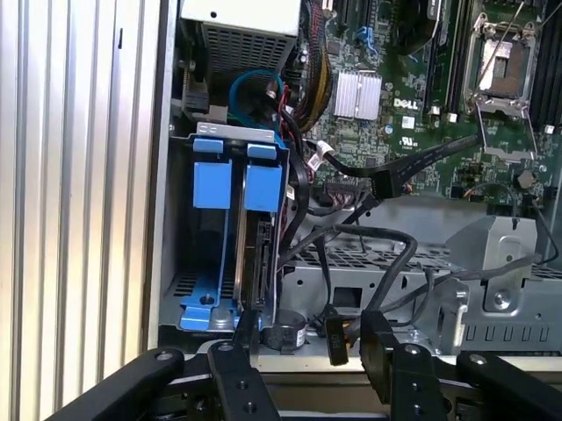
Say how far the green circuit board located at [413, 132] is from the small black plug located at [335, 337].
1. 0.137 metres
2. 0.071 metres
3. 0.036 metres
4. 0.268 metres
4
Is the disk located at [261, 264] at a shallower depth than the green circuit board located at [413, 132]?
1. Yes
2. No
1
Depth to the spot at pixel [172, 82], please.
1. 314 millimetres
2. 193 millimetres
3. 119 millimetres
2
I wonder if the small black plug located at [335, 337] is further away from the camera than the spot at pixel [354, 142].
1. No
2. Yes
1
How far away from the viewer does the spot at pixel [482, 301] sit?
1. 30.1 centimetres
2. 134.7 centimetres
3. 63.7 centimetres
1
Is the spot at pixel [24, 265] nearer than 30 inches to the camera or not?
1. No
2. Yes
2
